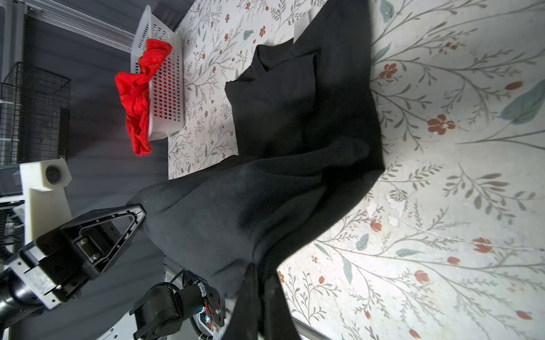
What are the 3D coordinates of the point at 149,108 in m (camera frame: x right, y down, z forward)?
(-0.291, -0.138, 0.490)

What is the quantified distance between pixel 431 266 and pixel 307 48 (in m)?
0.279

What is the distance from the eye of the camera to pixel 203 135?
0.510m

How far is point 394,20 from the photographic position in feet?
0.685

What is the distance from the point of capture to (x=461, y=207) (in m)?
0.172

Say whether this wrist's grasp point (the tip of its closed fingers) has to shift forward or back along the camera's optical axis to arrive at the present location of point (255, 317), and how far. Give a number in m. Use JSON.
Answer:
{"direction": "back", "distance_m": 0.031}

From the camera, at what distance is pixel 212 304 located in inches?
17.99

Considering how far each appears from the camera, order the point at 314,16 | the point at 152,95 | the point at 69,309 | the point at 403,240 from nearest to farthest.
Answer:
the point at 403,240, the point at 314,16, the point at 152,95, the point at 69,309

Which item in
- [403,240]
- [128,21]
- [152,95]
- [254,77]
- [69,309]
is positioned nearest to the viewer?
[403,240]

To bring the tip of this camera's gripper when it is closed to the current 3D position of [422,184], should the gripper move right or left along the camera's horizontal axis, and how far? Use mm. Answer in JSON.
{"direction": "right", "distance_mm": 161}

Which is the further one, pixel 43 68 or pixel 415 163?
pixel 43 68

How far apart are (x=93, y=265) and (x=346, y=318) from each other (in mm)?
298

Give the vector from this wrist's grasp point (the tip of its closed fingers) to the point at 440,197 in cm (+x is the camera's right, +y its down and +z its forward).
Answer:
(17.0, -2.2, 8.7)

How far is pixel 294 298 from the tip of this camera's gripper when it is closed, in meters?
0.255

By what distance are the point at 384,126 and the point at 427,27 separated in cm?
9.4

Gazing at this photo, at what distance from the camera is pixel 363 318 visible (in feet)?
0.746

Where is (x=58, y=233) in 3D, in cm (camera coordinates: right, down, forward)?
(-20.4, 6.4, 19.1)

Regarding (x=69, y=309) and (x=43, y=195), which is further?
(x=69, y=309)

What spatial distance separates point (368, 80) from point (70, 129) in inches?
30.63

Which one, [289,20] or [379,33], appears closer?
[379,33]

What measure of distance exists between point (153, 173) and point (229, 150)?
0.438 metres

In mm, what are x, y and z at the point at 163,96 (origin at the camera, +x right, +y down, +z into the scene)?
(-275, -180, 532)

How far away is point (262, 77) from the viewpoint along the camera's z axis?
12.88 inches

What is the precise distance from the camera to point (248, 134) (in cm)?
35.3

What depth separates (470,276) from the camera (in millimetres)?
167

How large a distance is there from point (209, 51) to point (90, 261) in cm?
47.5

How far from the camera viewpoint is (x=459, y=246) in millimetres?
172
